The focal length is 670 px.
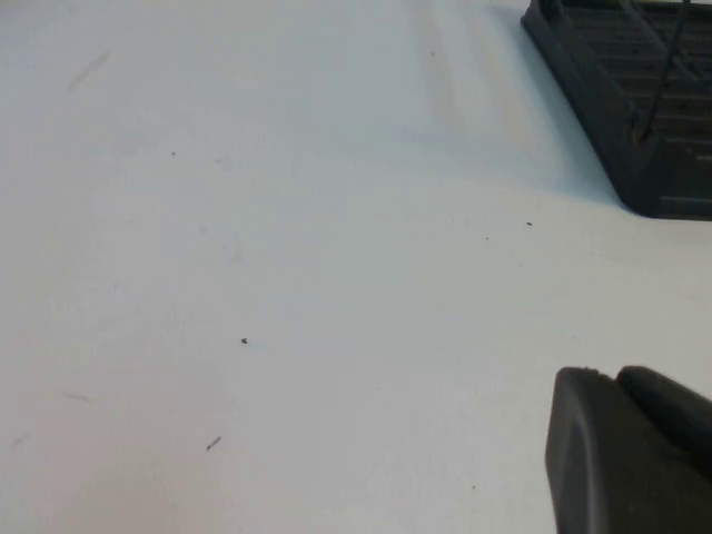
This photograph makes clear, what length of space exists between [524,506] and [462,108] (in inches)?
11.39

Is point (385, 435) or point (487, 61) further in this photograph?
point (487, 61)

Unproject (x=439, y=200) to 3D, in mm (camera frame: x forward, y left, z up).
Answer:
(368, -44, 40)

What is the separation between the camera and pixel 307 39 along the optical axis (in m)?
0.534

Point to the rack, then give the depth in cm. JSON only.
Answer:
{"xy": [623, 111], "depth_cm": 39.3}

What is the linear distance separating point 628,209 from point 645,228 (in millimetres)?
19

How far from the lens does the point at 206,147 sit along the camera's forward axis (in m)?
0.407

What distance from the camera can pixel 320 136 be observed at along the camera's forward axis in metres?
0.420

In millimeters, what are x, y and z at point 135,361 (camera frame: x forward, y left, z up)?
(279, 91, -36)

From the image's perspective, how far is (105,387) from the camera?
0.268 meters

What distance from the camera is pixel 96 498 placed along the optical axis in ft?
0.757

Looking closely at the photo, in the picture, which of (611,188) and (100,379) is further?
(611,188)

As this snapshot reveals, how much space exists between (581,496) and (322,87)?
43.0 cm

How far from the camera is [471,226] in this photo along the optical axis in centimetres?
35.2

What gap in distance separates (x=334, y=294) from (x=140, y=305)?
0.086m

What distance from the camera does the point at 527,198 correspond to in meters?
0.374

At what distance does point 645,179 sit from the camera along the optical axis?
1.200ft
